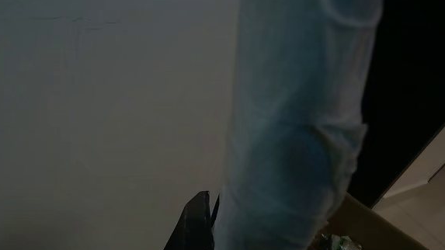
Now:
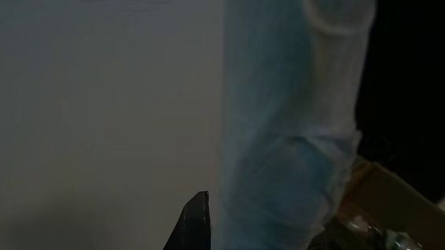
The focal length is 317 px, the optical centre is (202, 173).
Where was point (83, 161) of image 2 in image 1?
[34, 178]
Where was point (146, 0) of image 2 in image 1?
[98, 19]
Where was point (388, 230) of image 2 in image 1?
[333, 235]
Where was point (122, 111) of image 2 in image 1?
[75, 126]
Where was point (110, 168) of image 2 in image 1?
[63, 185]
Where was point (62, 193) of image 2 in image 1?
[11, 214]
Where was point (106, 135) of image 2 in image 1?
[58, 151]
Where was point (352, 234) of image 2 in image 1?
hidden
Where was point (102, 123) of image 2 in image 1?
[55, 139]
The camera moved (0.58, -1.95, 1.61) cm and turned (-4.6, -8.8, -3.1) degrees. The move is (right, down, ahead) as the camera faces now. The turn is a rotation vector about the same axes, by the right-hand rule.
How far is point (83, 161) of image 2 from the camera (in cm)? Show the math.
In image 1: (34, 178)
Lens distortion: small
Corrected for the turn = (34, 178) rotated by (4.6, 8.8, 3.1) degrees = (92, 146)
Shift in y = 146 − 161 = -15 px
Pixels from centre = 146 − 173 = -27 px
Depth = (focal length × move down − pixels from centre × move ahead) ÷ shift = (317 × (-1.95) − (-27) × 1.61) ÷ (-15) = (-618.15 − (-43.47)) ÷ (-15) = -574.68 ÷ (-15) = 38.3 cm
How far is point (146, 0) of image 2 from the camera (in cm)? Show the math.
In image 1: (98, 19)
Lens distortion: small
Corrected for the turn = (98, 19) rotated by (4.6, 8.8, 3.1) degrees = (156, -12)
Shift in y = -12 − 0 = -12 px
Pixels from centre = -12 − 173 = -185 px
Depth = (focal length × move down − pixels from centre × move ahead) ÷ shift = (317 × (-1.95) − (-185) × 1.61) ÷ (-12) = (-618.15 − (-297.85)) ÷ (-12) = -320.3 ÷ (-12) = 26.7 cm
